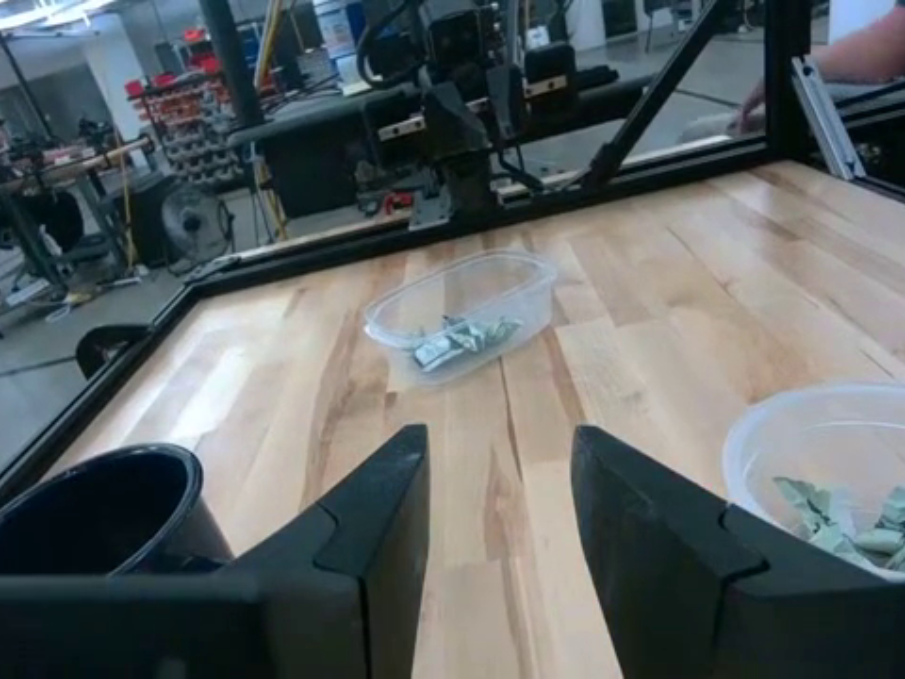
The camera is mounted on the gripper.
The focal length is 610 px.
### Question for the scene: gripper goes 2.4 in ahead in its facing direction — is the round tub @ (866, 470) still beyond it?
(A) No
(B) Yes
(B)

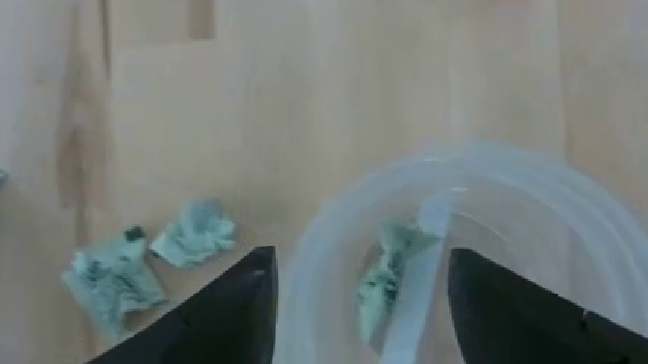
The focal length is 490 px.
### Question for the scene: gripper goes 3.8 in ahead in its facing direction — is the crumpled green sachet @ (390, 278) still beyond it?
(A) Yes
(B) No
(B)

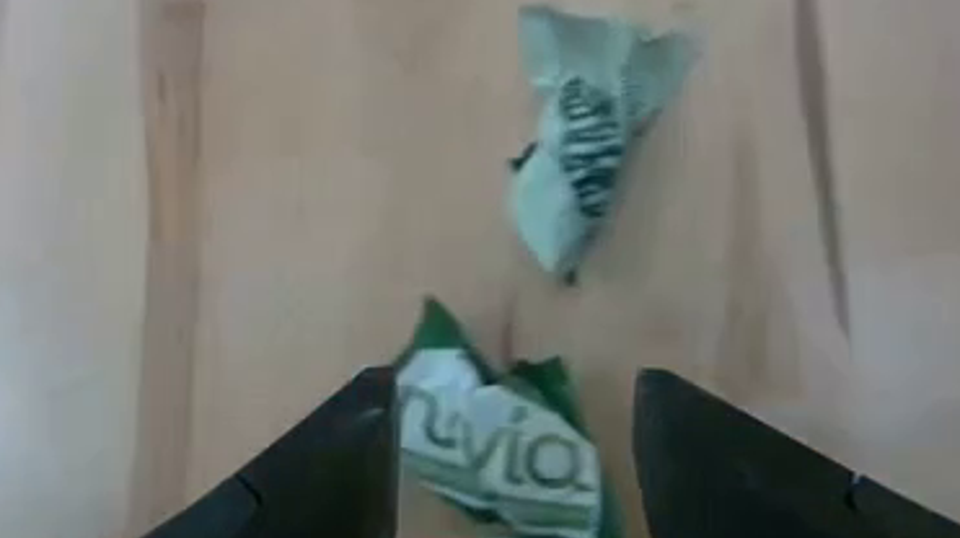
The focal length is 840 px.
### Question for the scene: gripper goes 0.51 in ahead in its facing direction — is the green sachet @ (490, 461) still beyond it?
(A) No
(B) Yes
(B)

